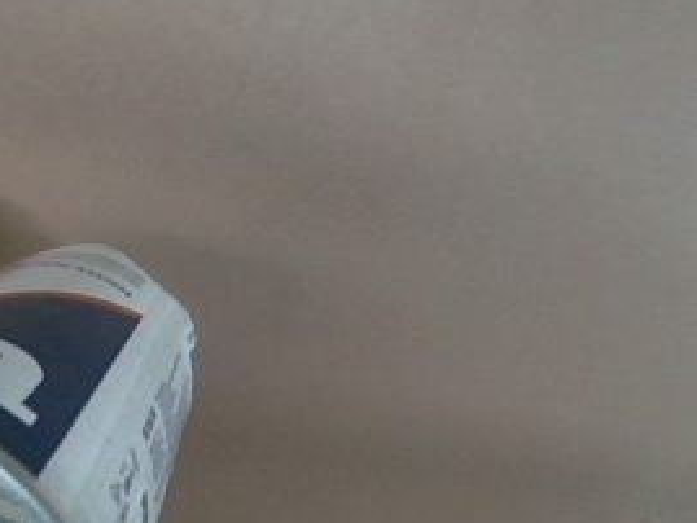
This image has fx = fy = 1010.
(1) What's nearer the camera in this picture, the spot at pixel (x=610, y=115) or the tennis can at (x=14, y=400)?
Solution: the tennis can at (x=14, y=400)
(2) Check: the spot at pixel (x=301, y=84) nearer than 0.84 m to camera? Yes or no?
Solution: yes
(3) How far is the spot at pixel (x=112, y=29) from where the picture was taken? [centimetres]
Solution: roughly 34.7 cm
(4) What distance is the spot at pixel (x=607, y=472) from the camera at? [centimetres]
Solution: roughly 59.5 cm
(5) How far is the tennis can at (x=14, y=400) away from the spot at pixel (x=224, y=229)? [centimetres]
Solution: roughly 25.9 cm
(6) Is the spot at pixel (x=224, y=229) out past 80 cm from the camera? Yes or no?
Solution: no
